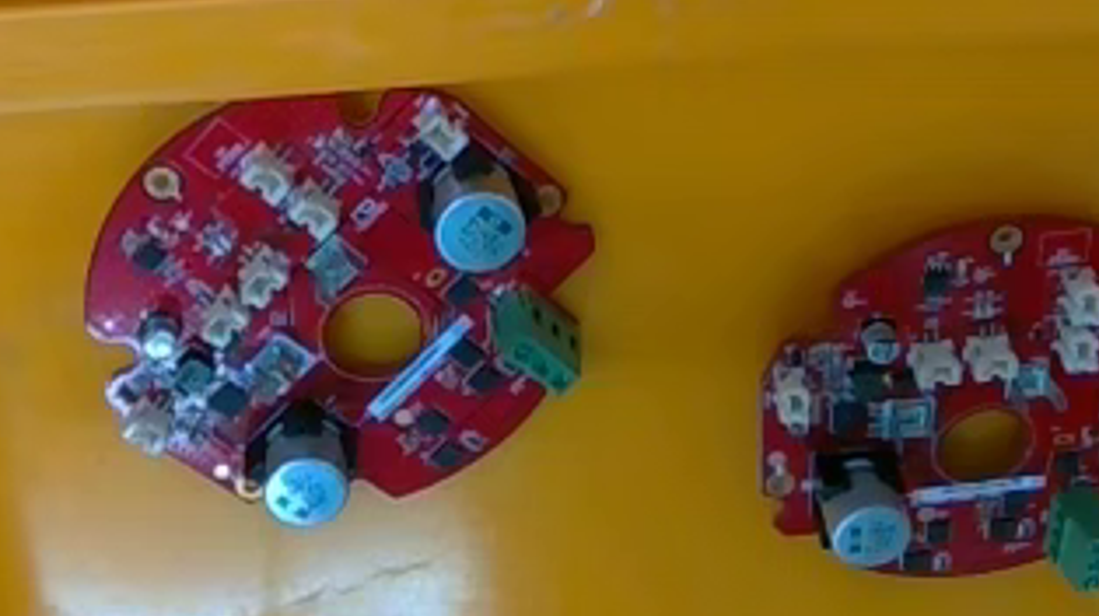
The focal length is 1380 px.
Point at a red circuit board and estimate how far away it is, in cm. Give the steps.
Position in the image: (187, 232)
Edge pixels: (89, 294), (551, 294)
Span in pixels = 551 - 89 = 462 px
Actual span ≈ 8.6 cm
Distance = focal length · actual span / span in pixels = 1380 · 8.6 / 462 = 25.7 cm
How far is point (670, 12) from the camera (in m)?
0.188
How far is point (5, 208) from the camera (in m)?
0.257
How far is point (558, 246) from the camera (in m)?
0.264
